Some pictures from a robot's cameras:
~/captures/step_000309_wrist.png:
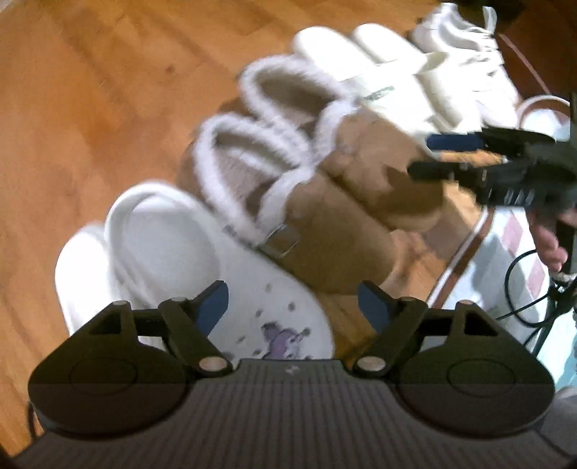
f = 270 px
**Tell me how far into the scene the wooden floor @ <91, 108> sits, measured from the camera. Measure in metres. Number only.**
0.346

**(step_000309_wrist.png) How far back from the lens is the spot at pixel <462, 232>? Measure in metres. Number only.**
0.335

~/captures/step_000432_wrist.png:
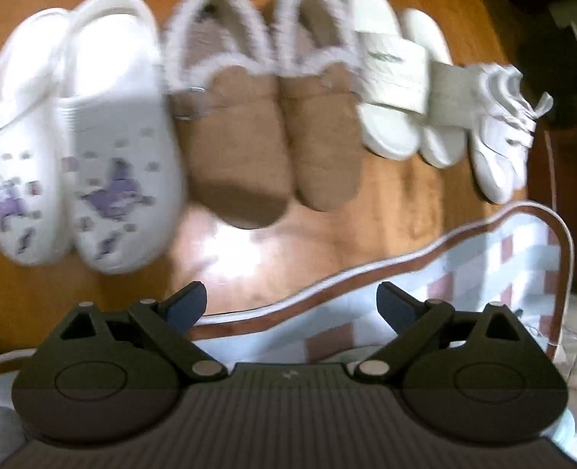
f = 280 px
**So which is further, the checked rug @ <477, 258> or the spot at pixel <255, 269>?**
checked rug @ <477, 258>

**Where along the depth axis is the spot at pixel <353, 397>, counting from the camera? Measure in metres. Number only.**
0.051

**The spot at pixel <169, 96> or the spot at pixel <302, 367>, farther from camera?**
spot at pixel <169, 96>

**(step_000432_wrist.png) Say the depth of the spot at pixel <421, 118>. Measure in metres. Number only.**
0.356

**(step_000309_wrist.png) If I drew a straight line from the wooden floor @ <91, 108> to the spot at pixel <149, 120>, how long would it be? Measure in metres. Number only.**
0.149

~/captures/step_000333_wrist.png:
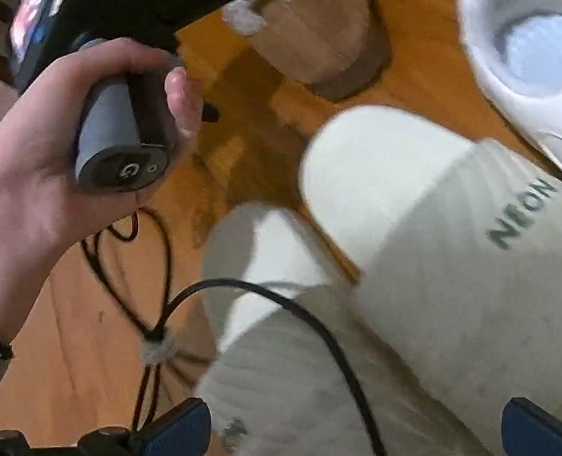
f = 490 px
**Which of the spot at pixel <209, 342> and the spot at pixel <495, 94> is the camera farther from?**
spot at pixel <209, 342>

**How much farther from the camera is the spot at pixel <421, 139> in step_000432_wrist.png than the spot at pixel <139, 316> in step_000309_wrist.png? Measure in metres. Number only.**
0.290

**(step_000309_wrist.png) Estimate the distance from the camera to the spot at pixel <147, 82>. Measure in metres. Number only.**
0.374

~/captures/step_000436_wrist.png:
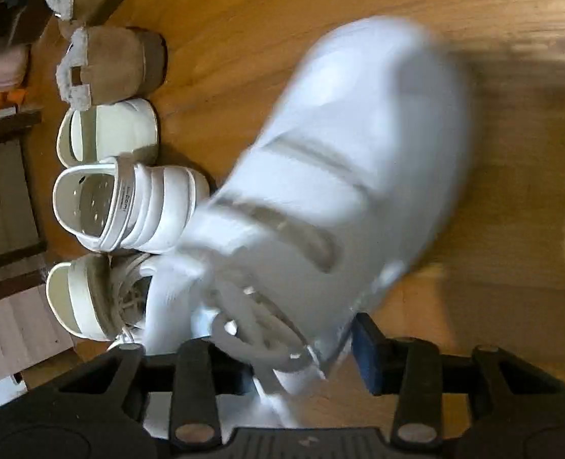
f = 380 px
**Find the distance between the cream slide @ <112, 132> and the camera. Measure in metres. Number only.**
0.413

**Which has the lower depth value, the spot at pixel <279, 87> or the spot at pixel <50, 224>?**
spot at pixel <279, 87>

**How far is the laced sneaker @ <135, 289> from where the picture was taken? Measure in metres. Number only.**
0.371

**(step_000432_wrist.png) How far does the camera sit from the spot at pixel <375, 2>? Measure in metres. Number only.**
0.288

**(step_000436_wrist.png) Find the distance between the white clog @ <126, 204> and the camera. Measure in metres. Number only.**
0.293

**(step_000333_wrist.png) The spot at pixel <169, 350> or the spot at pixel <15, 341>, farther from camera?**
spot at pixel <15, 341>

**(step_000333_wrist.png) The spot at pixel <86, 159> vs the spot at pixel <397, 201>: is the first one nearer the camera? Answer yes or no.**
yes

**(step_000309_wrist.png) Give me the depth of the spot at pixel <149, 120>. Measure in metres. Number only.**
0.365

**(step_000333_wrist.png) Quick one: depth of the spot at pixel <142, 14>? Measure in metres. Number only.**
0.250

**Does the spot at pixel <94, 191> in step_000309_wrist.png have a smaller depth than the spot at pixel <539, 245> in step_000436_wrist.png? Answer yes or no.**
no

